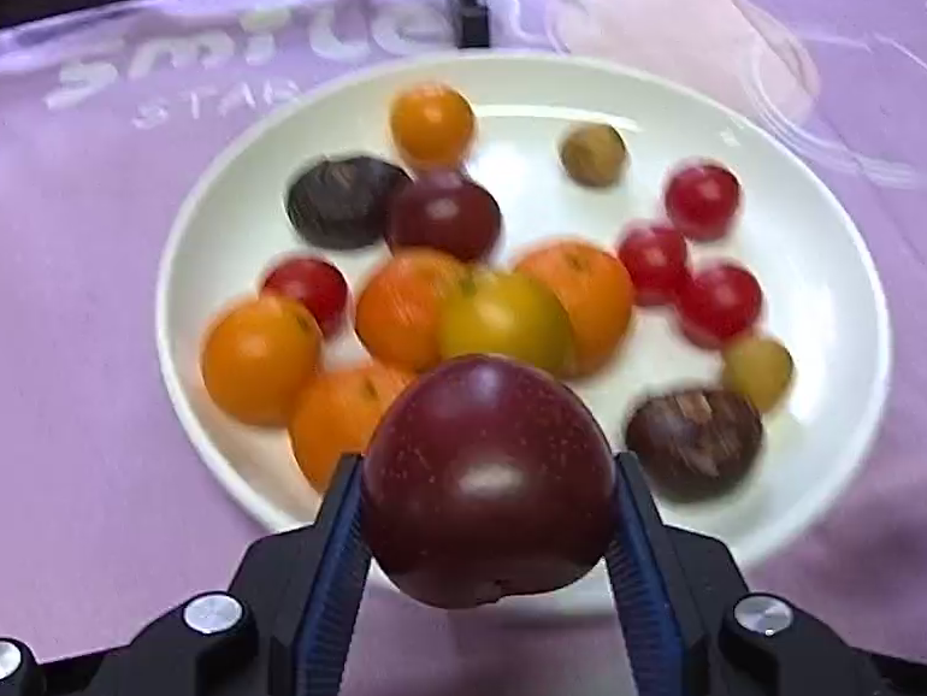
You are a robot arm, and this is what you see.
Horizontal move in the image needed to bring the dark purple fruit @ column 485, row 470 to the white plate @ column 793, row 236: right.
Along the image's vertical axis, the white plate @ column 793, row 236 is displaced from the dark purple fruit @ column 485, row 470 in this direction: up.
Pushing the white plate @ column 793, row 236 to the dark purple fruit @ column 485, row 470 moves it, in depth from the camera, closer
